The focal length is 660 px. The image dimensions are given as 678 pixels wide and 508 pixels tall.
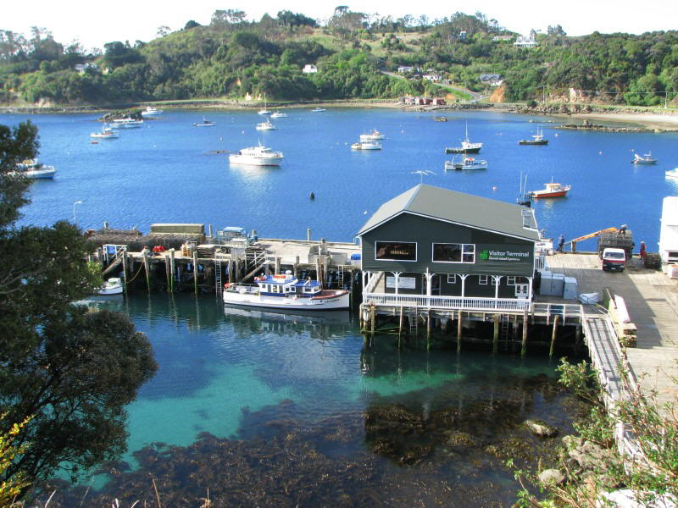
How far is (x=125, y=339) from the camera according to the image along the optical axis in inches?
969

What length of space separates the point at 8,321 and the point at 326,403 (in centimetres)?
1721

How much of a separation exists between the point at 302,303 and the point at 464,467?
870 inches

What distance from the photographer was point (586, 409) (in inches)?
1219

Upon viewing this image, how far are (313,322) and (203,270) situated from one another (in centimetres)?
1276

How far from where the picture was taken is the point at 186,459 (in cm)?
2819

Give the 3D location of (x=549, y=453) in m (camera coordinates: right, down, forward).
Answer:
(8.71, 8.25, 27.33)

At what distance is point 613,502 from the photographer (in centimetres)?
1313

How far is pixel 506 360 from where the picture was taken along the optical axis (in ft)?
124

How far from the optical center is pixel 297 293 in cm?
4753

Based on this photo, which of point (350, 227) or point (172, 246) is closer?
point (172, 246)

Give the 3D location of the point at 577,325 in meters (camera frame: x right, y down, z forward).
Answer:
(13.34, 4.00, 36.97)

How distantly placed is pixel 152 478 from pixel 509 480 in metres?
14.3

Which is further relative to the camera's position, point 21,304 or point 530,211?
point 530,211

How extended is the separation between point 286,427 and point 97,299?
89.3 ft

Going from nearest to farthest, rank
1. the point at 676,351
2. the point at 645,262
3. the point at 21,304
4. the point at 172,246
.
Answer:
the point at 21,304 → the point at 676,351 → the point at 645,262 → the point at 172,246

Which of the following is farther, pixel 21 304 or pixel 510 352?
pixel 510 352

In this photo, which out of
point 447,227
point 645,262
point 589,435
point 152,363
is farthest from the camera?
point 645,262

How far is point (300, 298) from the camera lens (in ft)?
155

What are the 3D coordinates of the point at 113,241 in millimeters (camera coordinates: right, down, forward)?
(-18695, -1017, 54719)

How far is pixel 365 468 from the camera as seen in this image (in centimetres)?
2720

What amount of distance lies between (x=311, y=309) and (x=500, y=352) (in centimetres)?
1437

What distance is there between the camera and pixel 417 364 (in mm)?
38031
